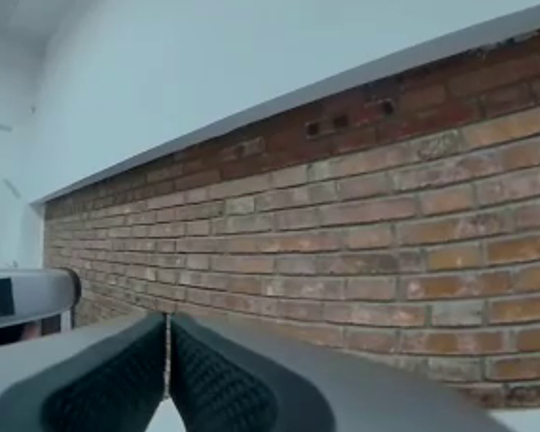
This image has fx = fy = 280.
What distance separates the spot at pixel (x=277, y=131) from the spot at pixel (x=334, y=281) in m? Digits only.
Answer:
0.443
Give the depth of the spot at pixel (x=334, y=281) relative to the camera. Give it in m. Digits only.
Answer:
0.753
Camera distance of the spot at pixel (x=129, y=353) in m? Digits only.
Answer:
0.076
